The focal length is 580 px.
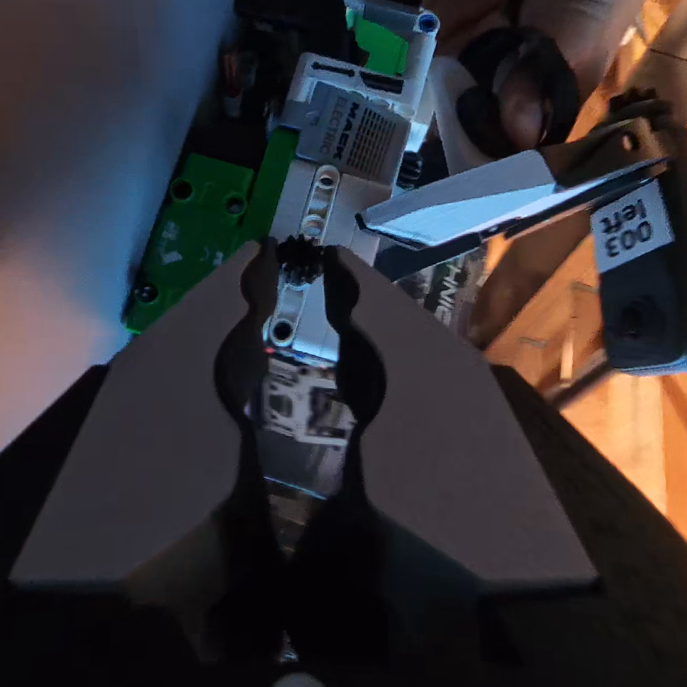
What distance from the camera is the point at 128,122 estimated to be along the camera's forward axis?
12.5cm

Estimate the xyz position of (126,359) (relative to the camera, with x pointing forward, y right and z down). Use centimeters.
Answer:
(9.5, -3.7, 0.2)

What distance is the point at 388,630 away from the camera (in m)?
0.097

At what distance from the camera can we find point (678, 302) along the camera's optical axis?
0.246m

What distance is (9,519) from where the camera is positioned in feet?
0.227

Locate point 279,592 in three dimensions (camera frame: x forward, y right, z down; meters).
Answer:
(0.104, -0.012, 0.044)

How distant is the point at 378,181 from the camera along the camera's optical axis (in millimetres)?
176

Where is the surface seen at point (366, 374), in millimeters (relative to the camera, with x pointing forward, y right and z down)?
(100, 3, 5)

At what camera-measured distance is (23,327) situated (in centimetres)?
10.8

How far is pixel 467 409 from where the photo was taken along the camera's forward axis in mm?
88

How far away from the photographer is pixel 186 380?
0.091 meters

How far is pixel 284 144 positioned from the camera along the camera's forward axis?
0.553ft
